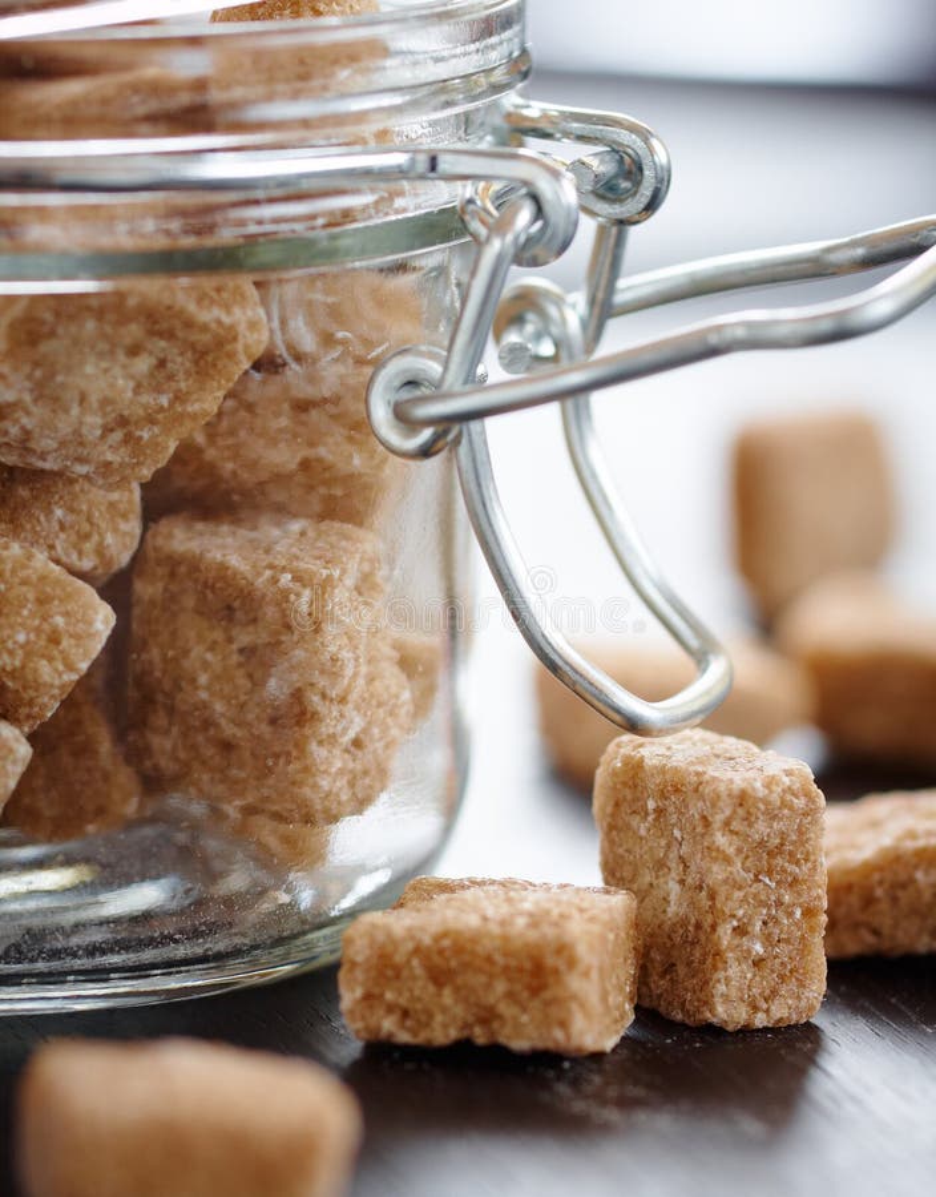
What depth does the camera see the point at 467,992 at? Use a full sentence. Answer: Looking through the camera, the point at 467,992 is about 7.3 in away.
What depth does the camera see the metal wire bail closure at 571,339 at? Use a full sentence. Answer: Looking through the camera, the metal wire bail closure at 571,339 is about 8.4 in away.
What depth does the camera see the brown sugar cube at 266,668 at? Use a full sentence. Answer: Looking through the camera, the brown sugar cube at 266,668 is about 7.5 in away.
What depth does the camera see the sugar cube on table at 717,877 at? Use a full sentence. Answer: Looking through the camera, the sugar cube on table at 717,877 is about 7.5 in away.
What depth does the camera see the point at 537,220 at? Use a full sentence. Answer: Looking through the camera, the point at 537,220 is about 7.4 in away.
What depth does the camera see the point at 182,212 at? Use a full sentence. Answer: Looking through the camera, the point at 182,212 is about 7.2 in away.
